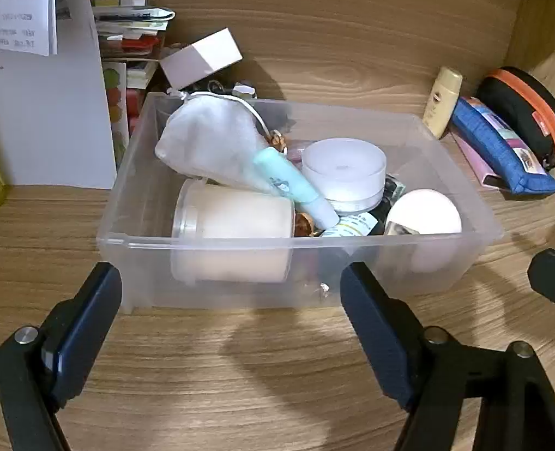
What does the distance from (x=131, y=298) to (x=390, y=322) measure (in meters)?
0.163

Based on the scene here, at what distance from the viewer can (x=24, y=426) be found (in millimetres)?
41

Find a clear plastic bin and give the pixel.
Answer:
(450, 164)

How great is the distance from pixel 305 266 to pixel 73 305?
0.428 ft

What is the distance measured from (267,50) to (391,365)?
1.174ft

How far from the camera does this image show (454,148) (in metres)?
0.431

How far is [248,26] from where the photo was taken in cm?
32.2

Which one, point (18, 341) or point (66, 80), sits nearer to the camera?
point (18, 341)

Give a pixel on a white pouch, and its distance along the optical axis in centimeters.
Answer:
[210,137], 19.2 centimeters

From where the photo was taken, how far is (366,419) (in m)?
0.178

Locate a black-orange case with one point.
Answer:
[526,110]

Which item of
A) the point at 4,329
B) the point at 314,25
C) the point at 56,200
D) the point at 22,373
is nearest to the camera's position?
the point at 22,373

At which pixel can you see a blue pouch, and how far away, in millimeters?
(504, 145), 335 millimeters

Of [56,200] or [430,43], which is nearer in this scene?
[56,200]

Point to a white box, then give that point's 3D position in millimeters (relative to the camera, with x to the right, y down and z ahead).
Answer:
(201, 55), at (-65, -152, 270)

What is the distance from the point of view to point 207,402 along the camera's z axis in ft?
0.569

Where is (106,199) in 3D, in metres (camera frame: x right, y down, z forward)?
(-0.150, -0.020, 0.269)

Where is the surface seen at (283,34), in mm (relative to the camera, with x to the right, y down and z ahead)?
(12, -213, 336)

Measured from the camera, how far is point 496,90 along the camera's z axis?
371mm

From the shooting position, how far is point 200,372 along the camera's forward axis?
0.609 ft

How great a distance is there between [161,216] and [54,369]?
0.659 feet

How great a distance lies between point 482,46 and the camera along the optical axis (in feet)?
1.264

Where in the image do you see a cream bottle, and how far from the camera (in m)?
(442, 102), 0.388 m
